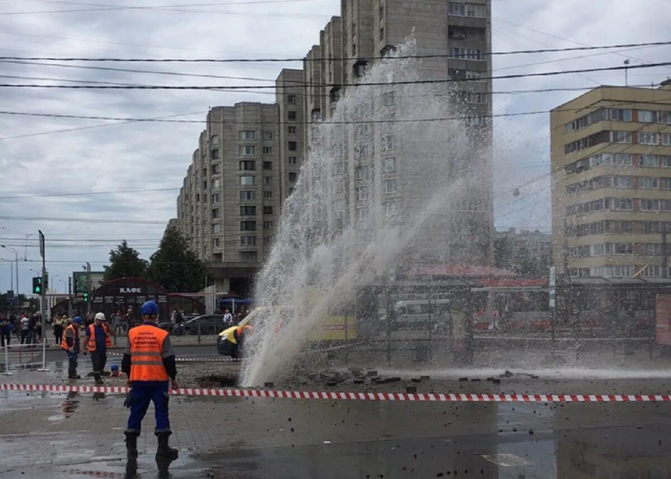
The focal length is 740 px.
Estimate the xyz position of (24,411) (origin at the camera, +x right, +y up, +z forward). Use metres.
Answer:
(-5.21, -2.89, 12.48)

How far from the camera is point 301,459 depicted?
8281 mm

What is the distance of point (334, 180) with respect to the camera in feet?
93.7

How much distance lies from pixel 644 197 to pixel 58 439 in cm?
2701

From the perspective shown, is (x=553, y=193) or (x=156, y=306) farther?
(x=553, y=193)

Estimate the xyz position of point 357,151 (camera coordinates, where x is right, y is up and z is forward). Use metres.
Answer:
(0.77, 3.17, 26.66)

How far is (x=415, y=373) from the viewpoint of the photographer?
17.5 metres

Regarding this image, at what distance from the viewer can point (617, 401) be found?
40.5 feet

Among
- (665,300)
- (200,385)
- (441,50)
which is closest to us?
(200,385)

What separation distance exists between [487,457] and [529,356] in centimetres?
1255

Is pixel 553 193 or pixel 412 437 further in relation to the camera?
pixel 553 193

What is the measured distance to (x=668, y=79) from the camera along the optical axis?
23.8 meters

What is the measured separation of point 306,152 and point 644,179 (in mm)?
40589

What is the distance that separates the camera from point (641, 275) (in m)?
33.0

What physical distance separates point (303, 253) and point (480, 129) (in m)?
9.24

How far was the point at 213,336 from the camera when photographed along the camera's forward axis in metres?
42.5

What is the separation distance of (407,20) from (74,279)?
4756cm

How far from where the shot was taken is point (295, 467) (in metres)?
7.88

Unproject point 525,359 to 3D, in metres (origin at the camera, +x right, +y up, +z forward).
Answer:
(5.06, -3.21, 19.83)

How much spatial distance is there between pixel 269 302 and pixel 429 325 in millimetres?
4758

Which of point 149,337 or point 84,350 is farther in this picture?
point 84,350

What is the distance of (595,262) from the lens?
31.0 metres

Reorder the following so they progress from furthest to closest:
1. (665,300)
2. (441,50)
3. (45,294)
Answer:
(441,50) → (45,294) → (665,300)
